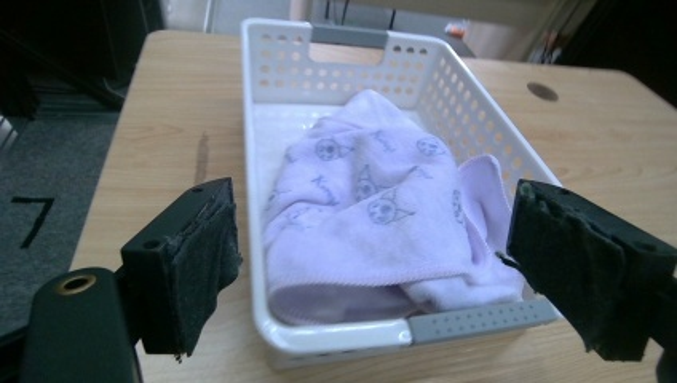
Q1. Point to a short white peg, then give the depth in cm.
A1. I can't tell, because I don't see any short white peg.

Q2. How much farther than point (x=476, y=286) is point (x=553, y=86) from the camera?
A2. Roughly 35.8 cm.

Q3. Work out how far the bunched towel at (x=376, y=216) is from the camera's viewpoint.
A3. I'd say 20.5 cm.

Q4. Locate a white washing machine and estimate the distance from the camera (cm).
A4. I can't tell, because I don't see any white washing machine.

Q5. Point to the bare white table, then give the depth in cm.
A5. I can't see the bare white table here.

